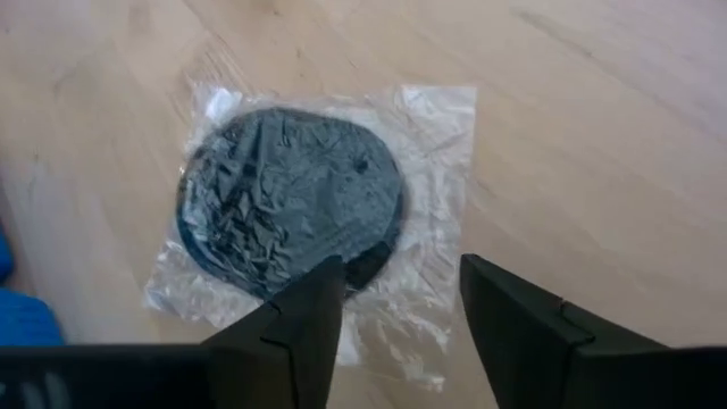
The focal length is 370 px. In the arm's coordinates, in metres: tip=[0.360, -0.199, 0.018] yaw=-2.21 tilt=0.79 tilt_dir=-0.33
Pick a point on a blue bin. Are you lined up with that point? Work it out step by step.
Blue bin: pixel (28, 327)
Going straight down, the gripper lands at: (409, 277)
Offset right in the picture ≈ -0.148 m
Offset up in the picture ≈ -0.015 m
Picture right, in the arm's axes = (cos(yaw), sin(yaw)) = (cos(-2.21), sin(-2.21)) = (-0.597, -0.803)
Picture up, in the arm's axes = (-sin(yaw), cos(yaw)) = (0.803, -0.597)
Move = offset right × picture right + offset up × picture up = -0.148 × (-0.597, -0.803) + (-0.015) × (0.803, -0.597) = (0.076, 0.128) m
Target = tip + move = (0.360, -0.199) + (0.076, 0.128) = (0.436, -0.071) m
Distance to move = √(0.076² + 0.128²) = 0.149 m
Lined up (within 0.02 m)? 0.149 ≥ 0.02, so no
